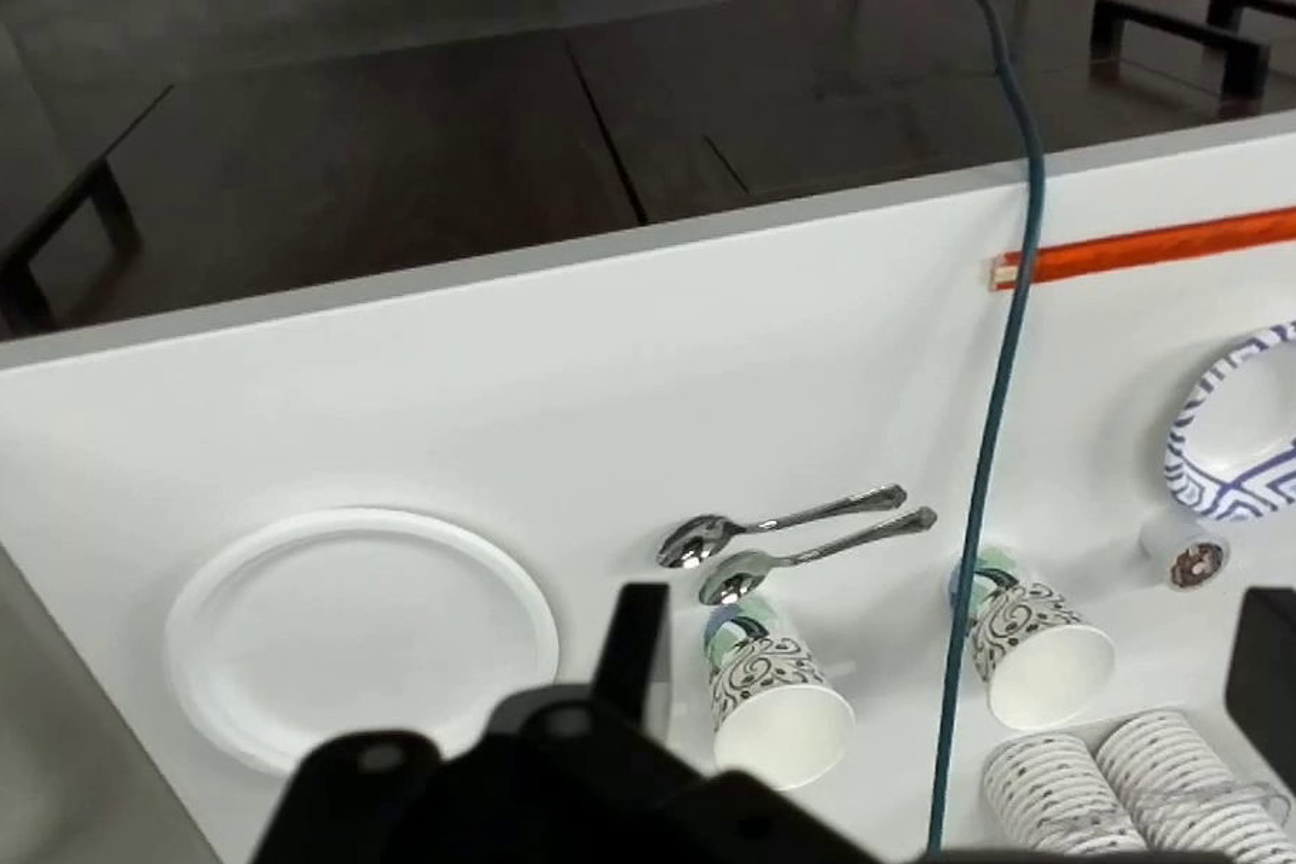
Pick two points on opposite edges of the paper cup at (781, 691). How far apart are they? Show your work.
Actual size ~ 7.3 cm
Edge pixels: (711, 697), (832, 688)
Size in pixels = sqrt((832 - 711)**2 + (697 - 688)**2) = 121 px
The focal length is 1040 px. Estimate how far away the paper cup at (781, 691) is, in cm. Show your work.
Distance = focal length * actual size / size in pixels = 1040 * 7.3 / 121 = 62.7 cm
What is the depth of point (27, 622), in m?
0.570
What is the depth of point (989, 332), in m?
0.631
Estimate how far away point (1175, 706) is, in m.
0.883
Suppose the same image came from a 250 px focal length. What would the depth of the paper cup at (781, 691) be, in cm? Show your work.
Distance = focal length * actual size / size in pixels = 250 * 7.3 / 121 = 15.1 cm
